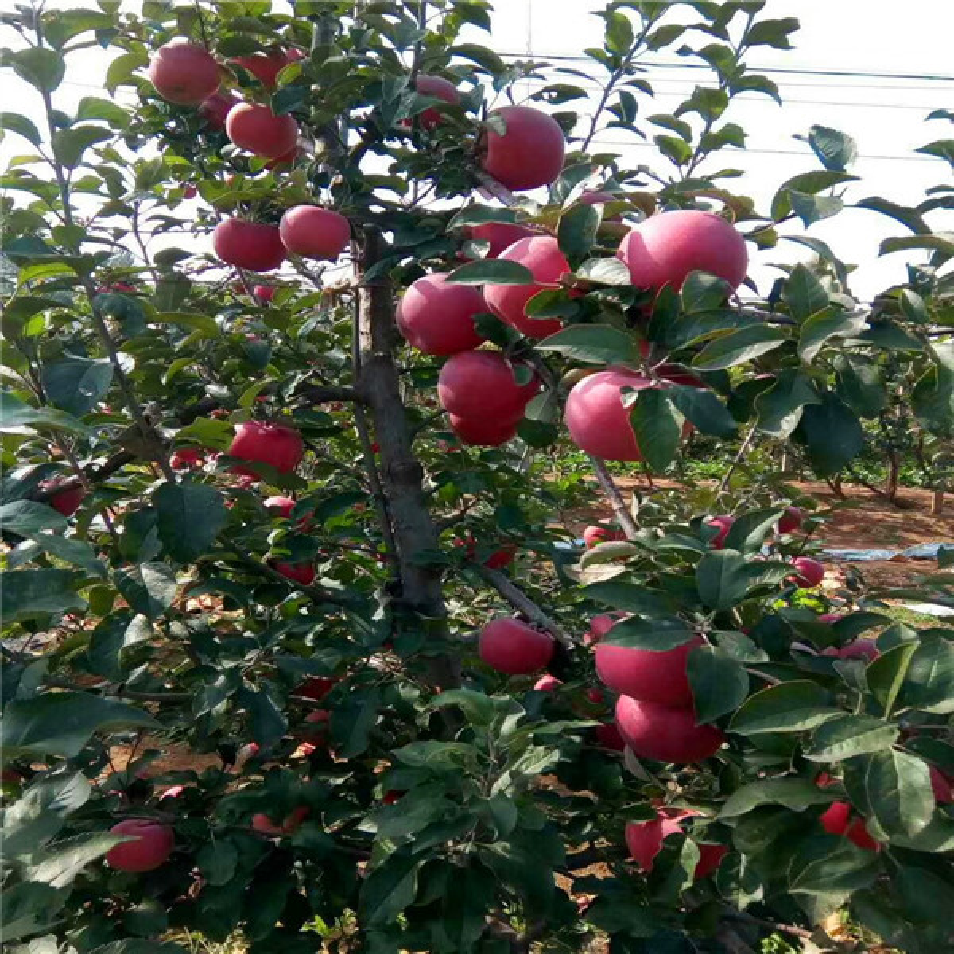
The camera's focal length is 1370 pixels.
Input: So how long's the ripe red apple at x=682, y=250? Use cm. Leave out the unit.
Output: 9.2
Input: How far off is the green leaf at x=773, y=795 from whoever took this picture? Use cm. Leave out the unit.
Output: 92.6
